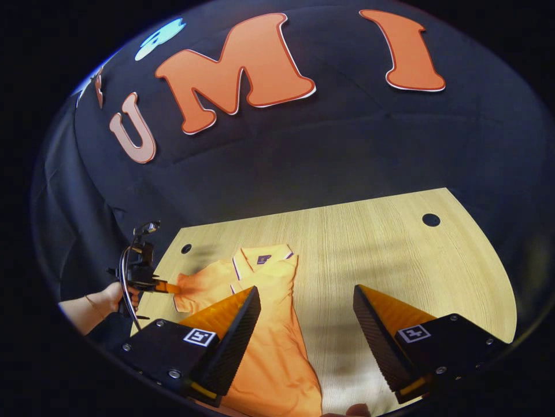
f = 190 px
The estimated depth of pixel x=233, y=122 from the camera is 40cm.
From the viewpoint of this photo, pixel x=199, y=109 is 37cm away.
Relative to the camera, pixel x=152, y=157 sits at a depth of 51cm.
